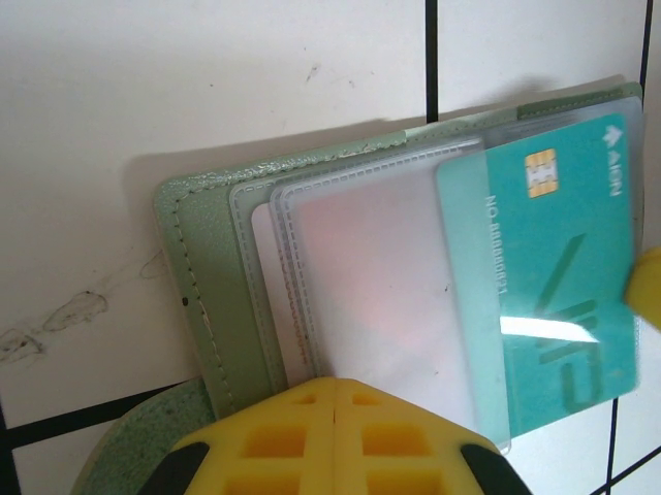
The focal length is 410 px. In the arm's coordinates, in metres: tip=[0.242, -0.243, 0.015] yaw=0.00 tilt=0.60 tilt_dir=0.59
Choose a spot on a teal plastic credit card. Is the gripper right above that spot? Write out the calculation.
Teal plastic credit card: at (554, 206)
Spot straight below the gripper: (319, 385)
Gap right in the picture ≈ 0.058 m
Gap up in the picture ≈ 0.043 m
Picture right, in the arm's axes = (cos(yaw), sin(yaw)) = (cos(0.00), sin(0.00)) = (1.000, 0.000)
Picture up, in the arm's axes = (-sin(yaw), cos(yaw)) = (0.000, 1.000)
Move = gap right · picture right + gap up · picture up = 0.058 · (1.000, 0.000) + 0.043 · (0.000, 1.000) = (0.058, 0.043) m
New position = tip + move = (0.242, -0.243) + (0.058, 0.043) = (0.300, -0.200) m
Length of the move = √(0.058² + 0.043²) = 0.072 m
Lined up (within 0.02 m)? 0.072 ≥ 0.02, so no
